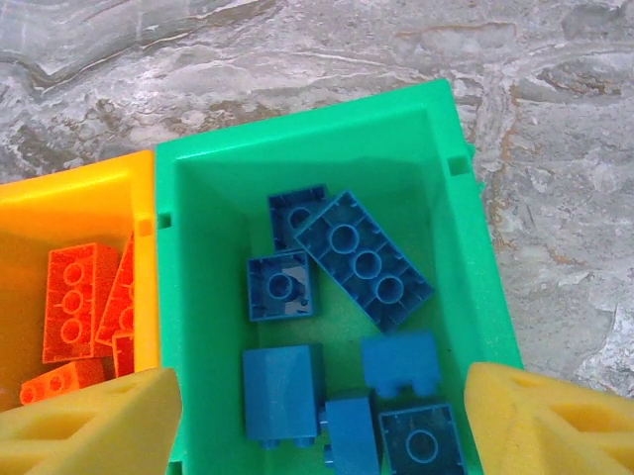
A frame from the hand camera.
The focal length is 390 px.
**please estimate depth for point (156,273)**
Roughly 14.8 centimetres.

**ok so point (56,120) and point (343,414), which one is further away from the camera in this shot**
Point (56,120).

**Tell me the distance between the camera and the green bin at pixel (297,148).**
I'd say 15.9 centimetres.

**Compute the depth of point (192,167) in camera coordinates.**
Close to 16.3 centimetres.

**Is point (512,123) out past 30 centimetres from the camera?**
No

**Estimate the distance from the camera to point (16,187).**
I'd estimate 17.3 centimetres.

